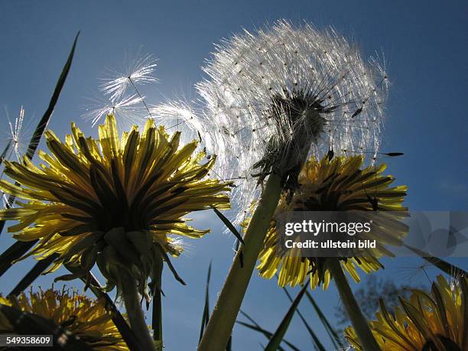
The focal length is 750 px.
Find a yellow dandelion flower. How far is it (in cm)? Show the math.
Pixel: (335, 196)
Endpoints: (268, 278), (385, 167)
Size in pixels = sqrt((385 - 268)^2 + (278 - 167)^2) = 161 px
Actual size: about 3.8 cm
Depth = focal length * actual size / size in pixels = 750 * 3.8 / 161 = 17.7 cm
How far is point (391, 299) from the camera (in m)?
0.171
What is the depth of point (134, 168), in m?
0.146
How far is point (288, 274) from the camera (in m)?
0.185
